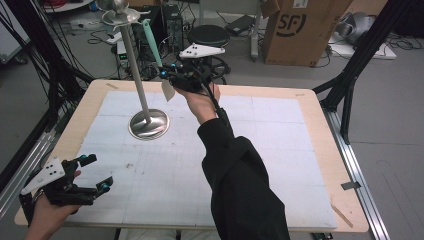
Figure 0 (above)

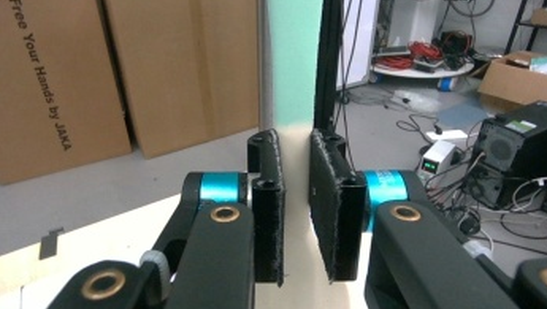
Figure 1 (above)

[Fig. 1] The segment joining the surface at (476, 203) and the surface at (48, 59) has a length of 195 cm.
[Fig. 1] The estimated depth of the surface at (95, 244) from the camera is 46 cm.
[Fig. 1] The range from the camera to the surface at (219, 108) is 194 cm.
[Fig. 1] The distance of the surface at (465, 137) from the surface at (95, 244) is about 187 cm.
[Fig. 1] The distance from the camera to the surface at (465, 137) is 184 cm.
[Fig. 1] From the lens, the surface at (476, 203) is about 151 cm away.
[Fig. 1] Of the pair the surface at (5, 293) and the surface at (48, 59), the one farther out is the surface at (48, 59).
